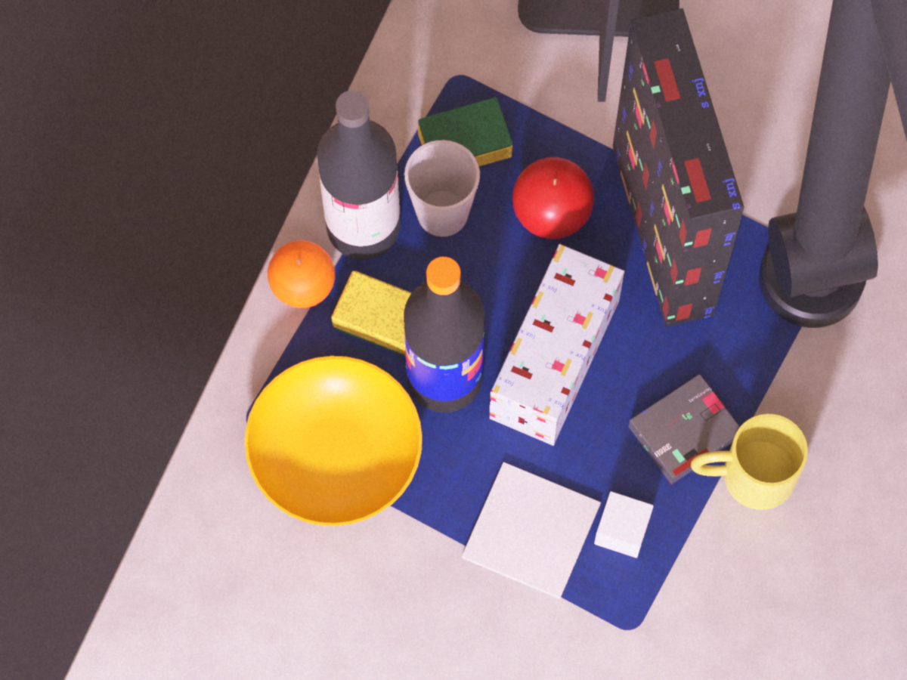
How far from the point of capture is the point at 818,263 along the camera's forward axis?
2.533 m

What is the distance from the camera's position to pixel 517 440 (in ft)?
8.540

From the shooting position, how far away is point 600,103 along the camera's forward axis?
8.933ft

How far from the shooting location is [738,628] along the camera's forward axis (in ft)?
8.342

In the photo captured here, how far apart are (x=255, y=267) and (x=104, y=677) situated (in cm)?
100.3

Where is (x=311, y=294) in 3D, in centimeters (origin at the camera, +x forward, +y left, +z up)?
(260.3, 14.2, 4.6)

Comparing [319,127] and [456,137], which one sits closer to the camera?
[456,137]

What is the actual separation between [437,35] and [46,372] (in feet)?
2.937

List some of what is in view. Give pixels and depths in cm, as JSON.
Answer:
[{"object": "box", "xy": [676, 168], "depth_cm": 237.5}, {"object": "cup", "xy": [442, 185], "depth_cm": 267.5}]

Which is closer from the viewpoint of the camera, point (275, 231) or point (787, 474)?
point (787, 474)

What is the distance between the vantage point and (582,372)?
2577 mm

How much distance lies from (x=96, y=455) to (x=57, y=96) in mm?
510

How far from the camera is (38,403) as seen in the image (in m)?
3.374

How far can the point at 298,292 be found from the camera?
259.9cm

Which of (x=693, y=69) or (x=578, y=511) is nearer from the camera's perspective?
(x=693, y=69)

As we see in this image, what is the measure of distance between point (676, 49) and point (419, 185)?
354mm

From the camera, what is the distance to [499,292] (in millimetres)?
2654

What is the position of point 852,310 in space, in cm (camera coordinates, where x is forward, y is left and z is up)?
(263.8, -40.3, 3.0)
